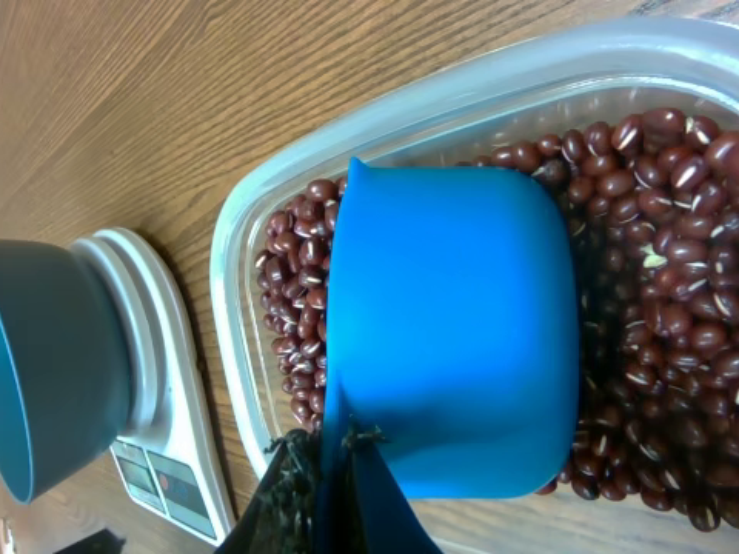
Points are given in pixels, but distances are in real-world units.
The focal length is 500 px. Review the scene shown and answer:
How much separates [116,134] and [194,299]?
140mm

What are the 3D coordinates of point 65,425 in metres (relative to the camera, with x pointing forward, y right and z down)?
(0.259, -0.164, 0.080)

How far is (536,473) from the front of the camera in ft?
0.324

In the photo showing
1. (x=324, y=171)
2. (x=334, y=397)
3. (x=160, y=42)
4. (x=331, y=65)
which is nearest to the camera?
(x=334, y=397)

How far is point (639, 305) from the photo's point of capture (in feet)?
0.367

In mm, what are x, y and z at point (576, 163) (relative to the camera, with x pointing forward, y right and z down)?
(112, 45, -25)

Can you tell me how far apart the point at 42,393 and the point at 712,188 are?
28.5 centimetres

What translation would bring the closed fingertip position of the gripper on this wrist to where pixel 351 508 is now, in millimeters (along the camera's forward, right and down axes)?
(-28, 3, -3)

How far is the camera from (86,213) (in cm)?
40.5

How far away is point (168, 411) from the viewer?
318 millimetres

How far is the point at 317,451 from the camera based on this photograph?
0.082 meters

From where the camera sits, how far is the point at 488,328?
0.302 feet

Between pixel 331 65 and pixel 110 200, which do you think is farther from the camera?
pixel 110 200

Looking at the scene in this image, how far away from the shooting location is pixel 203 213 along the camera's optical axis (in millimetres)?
290

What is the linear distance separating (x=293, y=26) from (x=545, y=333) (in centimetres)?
18.7

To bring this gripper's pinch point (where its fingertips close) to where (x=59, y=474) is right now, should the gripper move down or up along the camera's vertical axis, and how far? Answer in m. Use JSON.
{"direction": "down", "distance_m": 0.077}

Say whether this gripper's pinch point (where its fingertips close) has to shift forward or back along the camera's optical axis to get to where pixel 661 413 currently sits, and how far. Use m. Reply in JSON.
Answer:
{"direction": "forward", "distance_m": 0.019}

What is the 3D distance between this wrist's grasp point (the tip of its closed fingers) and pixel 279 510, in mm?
33

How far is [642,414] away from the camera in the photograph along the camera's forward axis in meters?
0.117

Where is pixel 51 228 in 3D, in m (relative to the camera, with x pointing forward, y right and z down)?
(0.467, -0.309, -0.047)

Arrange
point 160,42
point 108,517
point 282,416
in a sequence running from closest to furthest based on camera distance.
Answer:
point 282,416, point 160,42, point 108,517

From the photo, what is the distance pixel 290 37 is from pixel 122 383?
21.7 cm

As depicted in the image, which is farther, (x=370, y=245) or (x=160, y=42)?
(x=160, y=42)

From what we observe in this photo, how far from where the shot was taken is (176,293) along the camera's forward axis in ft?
1.022

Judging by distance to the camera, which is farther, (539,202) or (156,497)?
(156,497)

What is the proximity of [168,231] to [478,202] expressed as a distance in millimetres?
268

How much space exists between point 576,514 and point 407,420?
0.117m
